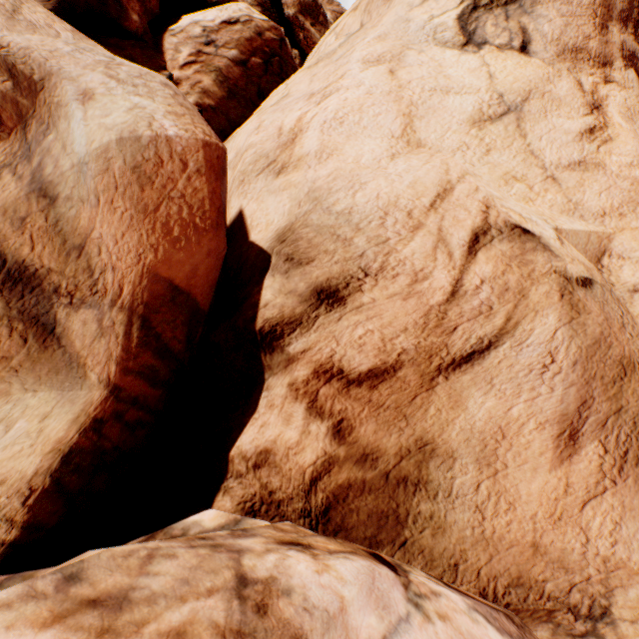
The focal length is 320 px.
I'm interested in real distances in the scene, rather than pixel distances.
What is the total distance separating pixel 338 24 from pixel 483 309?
1018cm

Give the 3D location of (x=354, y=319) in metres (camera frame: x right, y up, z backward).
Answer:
(0.40, -0.01, -3.60)

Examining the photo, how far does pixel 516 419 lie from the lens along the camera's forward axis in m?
3.28

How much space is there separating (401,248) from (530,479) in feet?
9.12

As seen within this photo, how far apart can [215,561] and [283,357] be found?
191 centimetres

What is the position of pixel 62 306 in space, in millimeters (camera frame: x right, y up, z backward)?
(-2589, 136, -3217)

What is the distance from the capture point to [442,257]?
3.72m

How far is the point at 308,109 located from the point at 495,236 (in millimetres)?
3679

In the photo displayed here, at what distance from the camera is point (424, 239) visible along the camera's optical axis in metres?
3.80

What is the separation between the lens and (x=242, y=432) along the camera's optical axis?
3828mm

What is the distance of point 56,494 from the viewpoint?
2877 millimetres

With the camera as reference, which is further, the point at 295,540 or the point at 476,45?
the point at 476,45

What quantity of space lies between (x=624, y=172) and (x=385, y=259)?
169 inches

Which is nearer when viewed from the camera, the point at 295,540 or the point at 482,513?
the point at 295,540

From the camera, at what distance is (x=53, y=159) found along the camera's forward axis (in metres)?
3.27

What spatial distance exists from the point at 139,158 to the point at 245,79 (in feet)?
18.0

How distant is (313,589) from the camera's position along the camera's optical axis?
7.37 ft

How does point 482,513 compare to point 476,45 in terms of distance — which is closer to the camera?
point 482,513

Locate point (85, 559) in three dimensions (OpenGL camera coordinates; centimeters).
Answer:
(-150, -154, -205)

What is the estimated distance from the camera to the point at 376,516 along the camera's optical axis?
11.0ft

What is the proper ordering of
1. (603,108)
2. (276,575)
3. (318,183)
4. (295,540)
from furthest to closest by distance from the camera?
(603,108)
(318,183)
(295,540)
(276,575)

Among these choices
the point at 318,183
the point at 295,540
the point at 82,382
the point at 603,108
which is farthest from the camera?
the point at 603,108

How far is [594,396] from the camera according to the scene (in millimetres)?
3322
